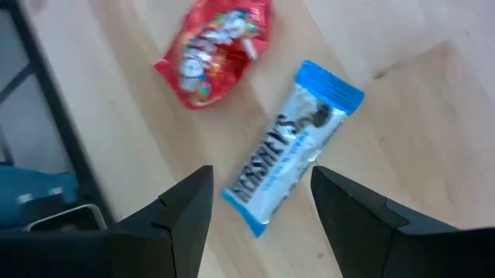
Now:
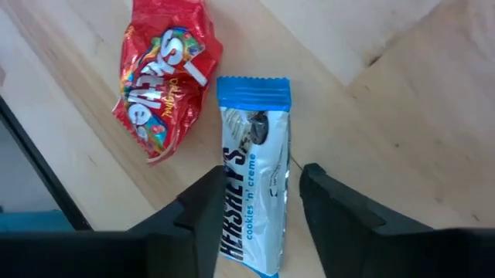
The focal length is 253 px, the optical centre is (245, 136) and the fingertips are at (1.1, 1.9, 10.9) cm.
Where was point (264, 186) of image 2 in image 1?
[299, 157]
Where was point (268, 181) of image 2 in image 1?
[302, 157]
